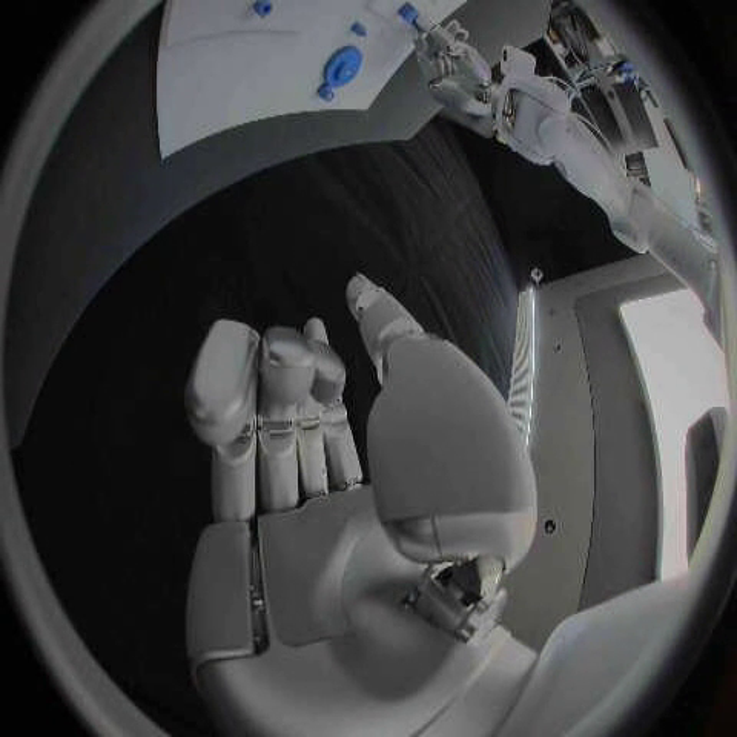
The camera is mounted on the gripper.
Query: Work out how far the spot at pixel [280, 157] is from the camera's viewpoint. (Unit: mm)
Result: 286
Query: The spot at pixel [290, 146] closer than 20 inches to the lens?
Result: yes
